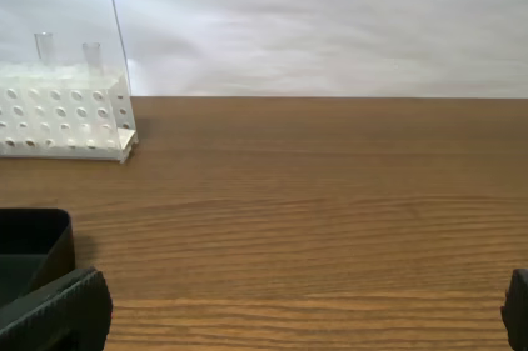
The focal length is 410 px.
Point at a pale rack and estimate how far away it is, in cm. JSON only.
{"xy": [25, 111], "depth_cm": 42.4}
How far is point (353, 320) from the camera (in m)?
0.293
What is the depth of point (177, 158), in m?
0.470
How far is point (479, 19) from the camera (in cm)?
59.1
